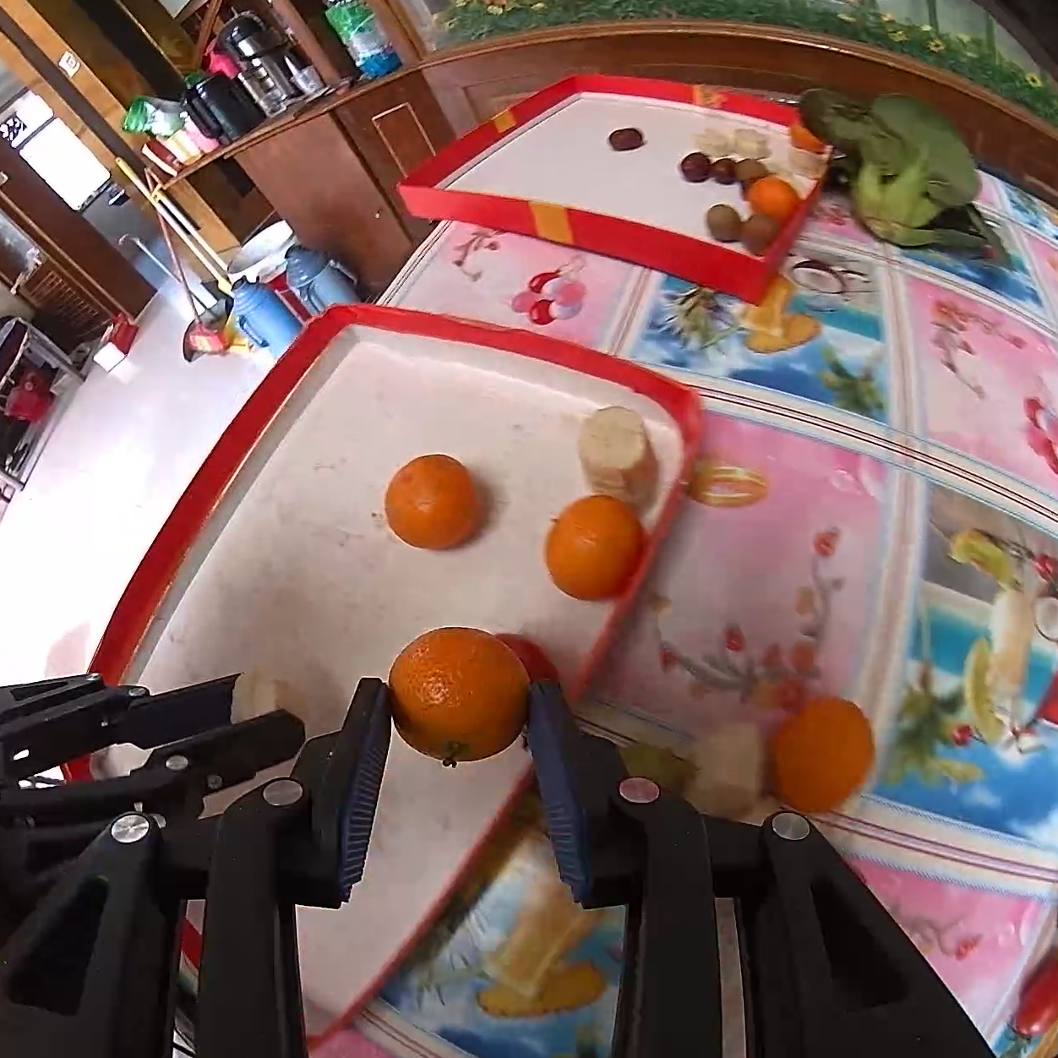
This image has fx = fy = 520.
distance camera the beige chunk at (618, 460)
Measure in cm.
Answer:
Estimated at 16.5 cm.
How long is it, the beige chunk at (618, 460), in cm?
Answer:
Maybe 3.5 cm.
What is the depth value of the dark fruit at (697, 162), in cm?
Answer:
23.8 cm from the camera.
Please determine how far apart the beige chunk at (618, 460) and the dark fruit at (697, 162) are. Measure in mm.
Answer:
Approximately 259 mm.
